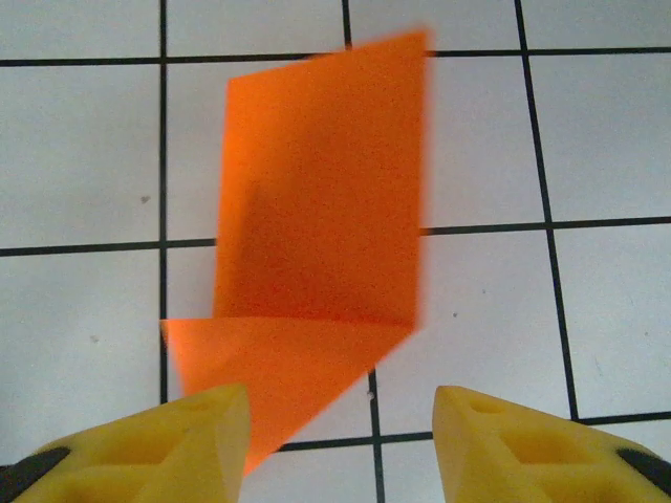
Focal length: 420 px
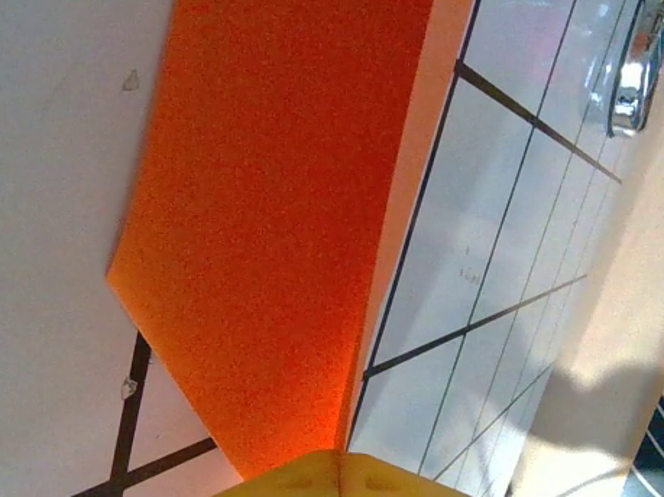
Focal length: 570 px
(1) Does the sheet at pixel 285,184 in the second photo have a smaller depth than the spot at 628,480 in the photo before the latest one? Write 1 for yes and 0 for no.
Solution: 0
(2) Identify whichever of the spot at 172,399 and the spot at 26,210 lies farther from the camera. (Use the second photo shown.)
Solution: The spot at 172,399
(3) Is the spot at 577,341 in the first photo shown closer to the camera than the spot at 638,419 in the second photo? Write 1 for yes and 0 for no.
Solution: 1
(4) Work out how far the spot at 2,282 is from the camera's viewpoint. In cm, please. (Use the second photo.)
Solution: 7.5cm
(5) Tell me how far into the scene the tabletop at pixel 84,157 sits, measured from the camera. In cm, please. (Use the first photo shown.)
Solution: 21.0cm
